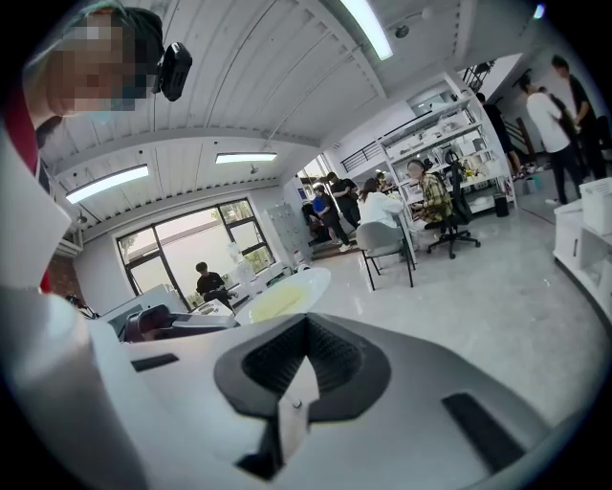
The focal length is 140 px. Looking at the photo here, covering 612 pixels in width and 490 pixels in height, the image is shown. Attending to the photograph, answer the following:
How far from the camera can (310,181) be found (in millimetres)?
4697

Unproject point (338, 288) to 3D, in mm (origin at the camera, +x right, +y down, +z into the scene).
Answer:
(380, 575, 1661)

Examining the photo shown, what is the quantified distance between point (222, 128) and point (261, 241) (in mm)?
2636

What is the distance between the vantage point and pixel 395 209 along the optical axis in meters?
1.24

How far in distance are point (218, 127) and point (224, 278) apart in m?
2.73

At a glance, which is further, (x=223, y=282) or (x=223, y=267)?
(x=223, y=267)

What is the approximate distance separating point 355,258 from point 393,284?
1.09m

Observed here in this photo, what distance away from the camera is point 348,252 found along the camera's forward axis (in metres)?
2.67

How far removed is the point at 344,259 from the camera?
8.097ft

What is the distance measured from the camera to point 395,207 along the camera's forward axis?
1.23 m

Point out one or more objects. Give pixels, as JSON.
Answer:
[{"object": "plate", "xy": [282, 296]}]

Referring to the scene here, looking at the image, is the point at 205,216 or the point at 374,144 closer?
the point at 205,216

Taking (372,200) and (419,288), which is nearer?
(419,288)

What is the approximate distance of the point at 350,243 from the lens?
9.185 feet

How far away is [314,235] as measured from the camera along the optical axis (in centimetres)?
403.5

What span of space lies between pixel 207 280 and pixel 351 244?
2711 millimetres

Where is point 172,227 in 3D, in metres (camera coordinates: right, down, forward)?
(-2.769, -0.273, 2.330)

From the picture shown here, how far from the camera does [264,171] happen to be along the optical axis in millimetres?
3277
